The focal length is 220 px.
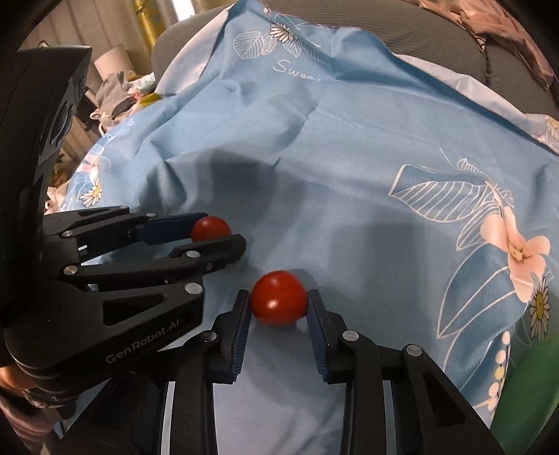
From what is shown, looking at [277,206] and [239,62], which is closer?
[277,206]

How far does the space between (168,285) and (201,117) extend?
0.268 m

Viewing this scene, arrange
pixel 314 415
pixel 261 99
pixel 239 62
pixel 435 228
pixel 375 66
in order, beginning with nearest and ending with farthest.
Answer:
pixel 314 415, pixel 435 228, pixel 261 99, pixel 375 66, pixel 239 62

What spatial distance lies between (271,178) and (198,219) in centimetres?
6.0

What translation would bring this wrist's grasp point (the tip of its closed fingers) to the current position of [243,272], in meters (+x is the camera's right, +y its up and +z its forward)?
(-0.024, 0.015, 0.012)

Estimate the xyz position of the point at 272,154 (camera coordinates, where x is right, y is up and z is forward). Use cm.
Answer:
(-0.5, 6.3, 15.0)

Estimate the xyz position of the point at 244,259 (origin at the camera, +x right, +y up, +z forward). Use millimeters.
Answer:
(-23, -13, 145)

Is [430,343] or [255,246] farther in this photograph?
[255,246]

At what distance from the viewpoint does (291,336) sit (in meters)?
0.117

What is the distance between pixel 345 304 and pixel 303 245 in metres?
0.047

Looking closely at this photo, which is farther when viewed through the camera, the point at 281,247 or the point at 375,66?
the point at 375,66

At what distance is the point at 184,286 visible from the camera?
78mm

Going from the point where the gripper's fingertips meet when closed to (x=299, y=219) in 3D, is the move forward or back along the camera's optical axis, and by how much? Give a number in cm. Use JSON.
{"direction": "forward", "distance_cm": 2.0}

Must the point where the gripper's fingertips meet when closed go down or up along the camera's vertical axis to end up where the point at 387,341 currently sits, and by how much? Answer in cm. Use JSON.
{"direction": "down", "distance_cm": 2.3}

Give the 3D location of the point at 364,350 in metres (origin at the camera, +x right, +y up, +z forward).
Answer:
(0.031, -0.040, 0.067)

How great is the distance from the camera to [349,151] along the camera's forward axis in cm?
15.0

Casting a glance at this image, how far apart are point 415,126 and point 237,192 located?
0.708 ft

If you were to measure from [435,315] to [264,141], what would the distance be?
0.586 ft

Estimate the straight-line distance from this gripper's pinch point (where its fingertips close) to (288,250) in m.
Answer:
0.033

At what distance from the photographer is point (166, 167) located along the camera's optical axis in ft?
0.550

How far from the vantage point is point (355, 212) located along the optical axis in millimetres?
137

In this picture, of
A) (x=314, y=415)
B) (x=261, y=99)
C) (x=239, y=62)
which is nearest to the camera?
(x=314, y=415)

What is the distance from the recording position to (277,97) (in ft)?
0.655

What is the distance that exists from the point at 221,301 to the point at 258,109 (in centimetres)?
18.0

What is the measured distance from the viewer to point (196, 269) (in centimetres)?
9.5

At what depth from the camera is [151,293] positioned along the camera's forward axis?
6.7cm

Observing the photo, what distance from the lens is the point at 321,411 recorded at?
9.1cm
